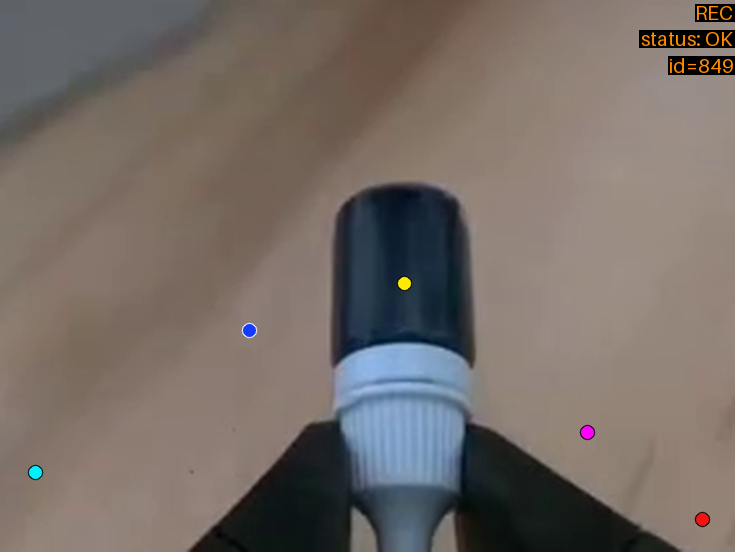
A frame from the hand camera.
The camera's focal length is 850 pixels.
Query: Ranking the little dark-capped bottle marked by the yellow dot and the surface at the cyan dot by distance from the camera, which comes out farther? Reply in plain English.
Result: That would be the surface at the cyan dot.
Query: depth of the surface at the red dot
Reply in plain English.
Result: Looks like 0.142 m.
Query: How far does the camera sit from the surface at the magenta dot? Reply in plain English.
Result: The surface at the magenta dot sits about 0.155 m away.
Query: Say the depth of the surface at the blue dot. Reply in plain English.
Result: Roughly 0.177 m.
